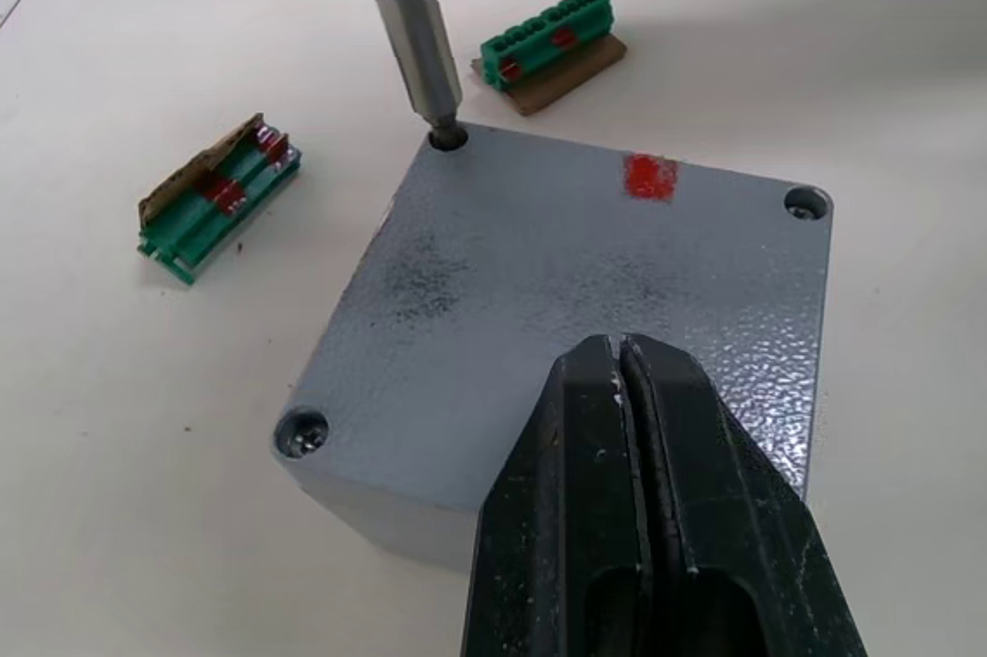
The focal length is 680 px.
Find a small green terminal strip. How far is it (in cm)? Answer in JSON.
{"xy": [581, 19], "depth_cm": 20.4}
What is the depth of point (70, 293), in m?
0.183
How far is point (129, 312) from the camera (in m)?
0.180
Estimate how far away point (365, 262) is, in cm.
11.1
